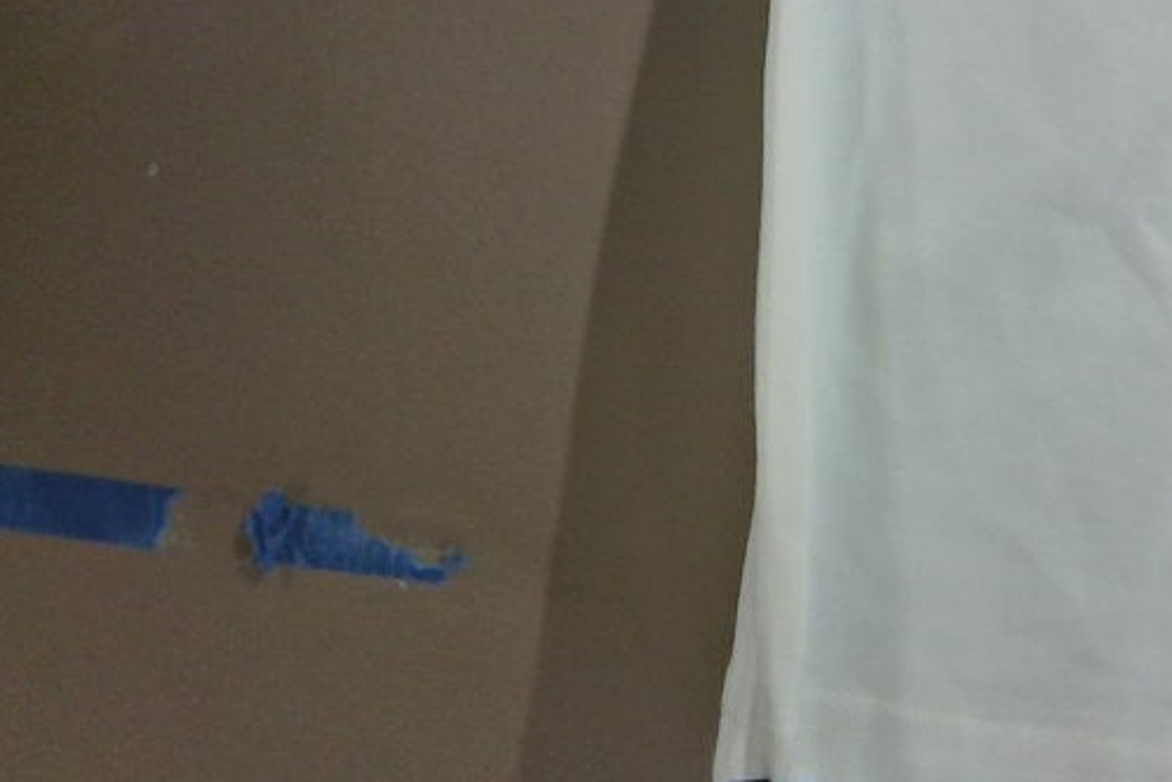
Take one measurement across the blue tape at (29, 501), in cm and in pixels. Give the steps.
True size: about 1.0 cm
Edge pixels: (56, 534), (65, 472)
Size in the image = sqrt((65 - 56)^2 + (534 - 472)^2) = 63 px
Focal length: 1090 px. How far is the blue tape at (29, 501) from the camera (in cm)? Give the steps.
Distance = focal length * true size / size in the image = 1090 * 1.0 / 63 = 17.3 cm
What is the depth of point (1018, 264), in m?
0.223
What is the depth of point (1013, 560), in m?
0.218
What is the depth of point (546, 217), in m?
0.200
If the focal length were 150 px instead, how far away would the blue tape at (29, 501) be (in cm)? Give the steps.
Distance = focal length * true size / size in the image = 150 * 1.0 / 63 = 2.4 cm
